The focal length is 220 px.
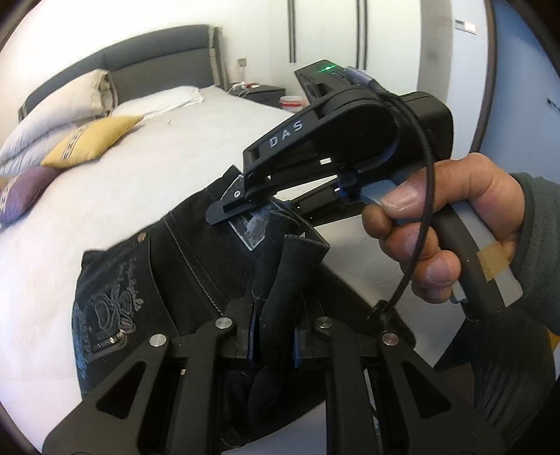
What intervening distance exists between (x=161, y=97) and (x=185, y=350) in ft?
5.732

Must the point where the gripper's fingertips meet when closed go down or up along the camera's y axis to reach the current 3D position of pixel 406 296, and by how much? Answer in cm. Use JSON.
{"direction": "down", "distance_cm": 3.3}

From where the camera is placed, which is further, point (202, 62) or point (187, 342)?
point (202, 62)

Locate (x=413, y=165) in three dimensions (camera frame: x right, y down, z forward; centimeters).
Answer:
(8.9, -4.5, 12.0)

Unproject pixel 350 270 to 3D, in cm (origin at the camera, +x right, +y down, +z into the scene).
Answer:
(7.6, 4.1, 22.2)

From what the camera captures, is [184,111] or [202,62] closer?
[184,111]

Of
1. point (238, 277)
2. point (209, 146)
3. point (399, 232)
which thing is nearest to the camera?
point (399, 232)

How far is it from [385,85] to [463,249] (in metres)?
1.448

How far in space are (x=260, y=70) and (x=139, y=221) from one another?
2.416 metres

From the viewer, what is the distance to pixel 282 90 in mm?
1803

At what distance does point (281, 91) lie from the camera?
5.890ft

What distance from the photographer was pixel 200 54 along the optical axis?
4.599 ft

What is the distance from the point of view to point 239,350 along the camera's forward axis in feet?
0.223

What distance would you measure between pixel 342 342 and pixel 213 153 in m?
0.490

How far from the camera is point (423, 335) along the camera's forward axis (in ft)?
0.522

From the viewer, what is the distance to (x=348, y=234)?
10.24 inches

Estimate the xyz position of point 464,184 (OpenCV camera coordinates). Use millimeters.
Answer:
(107, -27, 90)

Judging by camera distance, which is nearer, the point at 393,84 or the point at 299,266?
the point at 299,266

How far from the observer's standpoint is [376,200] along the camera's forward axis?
0.122 metres

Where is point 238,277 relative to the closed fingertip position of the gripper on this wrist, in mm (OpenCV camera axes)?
(-32, 1, 38)

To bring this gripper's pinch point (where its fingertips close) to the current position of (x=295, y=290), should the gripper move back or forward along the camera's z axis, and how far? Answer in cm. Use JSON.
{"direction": "back", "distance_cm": 5.3}

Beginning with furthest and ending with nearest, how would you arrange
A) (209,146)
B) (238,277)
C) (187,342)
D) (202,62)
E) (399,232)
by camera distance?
(202,62) > (209,146) > (238,277) > (399,232) > (187,342)

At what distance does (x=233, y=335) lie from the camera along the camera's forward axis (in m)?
0.075

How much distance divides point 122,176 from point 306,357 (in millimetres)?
575

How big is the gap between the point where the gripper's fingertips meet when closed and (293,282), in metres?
0.056

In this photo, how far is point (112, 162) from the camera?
1.721 ft

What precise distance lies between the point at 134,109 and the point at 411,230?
1678 mm
